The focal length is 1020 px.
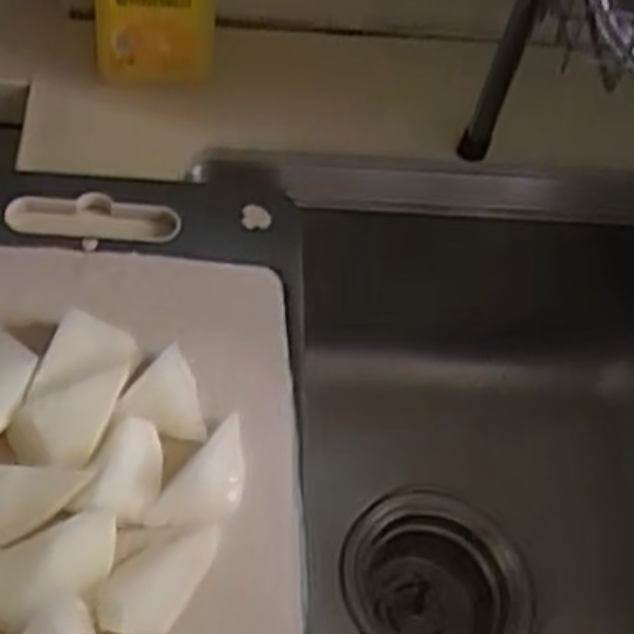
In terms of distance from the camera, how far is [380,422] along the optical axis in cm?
88.5

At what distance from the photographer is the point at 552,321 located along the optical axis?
835 millimetres

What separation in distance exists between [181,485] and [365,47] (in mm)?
395

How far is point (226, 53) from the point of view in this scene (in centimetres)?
72.4

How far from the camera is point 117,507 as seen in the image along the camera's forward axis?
19.90 inches

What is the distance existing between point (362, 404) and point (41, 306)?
1.160 ft

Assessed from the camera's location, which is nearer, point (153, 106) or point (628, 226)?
point (153, 106)

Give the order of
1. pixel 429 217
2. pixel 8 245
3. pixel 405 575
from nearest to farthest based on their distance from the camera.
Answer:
pixel 8 245 → pixel 429 217 → pixel 405 575

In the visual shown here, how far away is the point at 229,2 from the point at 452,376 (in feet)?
1.16

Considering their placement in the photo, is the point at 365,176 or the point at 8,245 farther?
the point at 365,176

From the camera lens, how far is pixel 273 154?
2.309ft

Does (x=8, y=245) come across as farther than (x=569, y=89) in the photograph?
No

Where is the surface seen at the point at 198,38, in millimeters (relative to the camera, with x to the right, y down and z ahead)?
(-81, -193, 685)

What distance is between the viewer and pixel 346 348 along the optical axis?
840 millimetres

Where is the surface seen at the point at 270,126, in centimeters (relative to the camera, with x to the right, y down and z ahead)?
(-3.3, -13.3, 70.7)

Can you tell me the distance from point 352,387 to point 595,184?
0.823 feet

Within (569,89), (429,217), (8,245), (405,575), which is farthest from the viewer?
(405,575)

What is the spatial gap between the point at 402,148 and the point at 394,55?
9.9 cm

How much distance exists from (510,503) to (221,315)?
405 millimetres

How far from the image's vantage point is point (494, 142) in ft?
2.35

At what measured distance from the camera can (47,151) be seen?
2.353 feet

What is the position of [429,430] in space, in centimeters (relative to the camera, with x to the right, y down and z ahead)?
(9.0, 9.3, 89.2)

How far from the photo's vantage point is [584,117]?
0.70 meters
